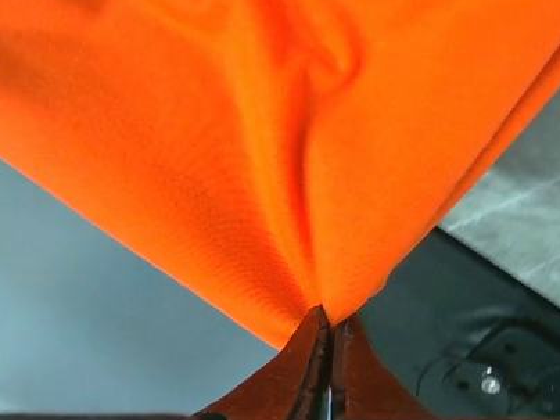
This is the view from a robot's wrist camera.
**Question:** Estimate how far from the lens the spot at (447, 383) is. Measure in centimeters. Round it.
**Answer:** Around 29cm.

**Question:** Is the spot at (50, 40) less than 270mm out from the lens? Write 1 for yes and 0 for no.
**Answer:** 1

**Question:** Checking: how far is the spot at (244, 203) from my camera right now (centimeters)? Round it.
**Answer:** Looks like 15cm.

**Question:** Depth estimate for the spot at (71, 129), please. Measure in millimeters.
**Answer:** Somewhere near 167mm.

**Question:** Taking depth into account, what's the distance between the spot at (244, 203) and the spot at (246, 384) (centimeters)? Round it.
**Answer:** Somewhere around 7cm.

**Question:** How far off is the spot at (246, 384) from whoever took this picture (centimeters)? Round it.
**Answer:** Close to 9cm.

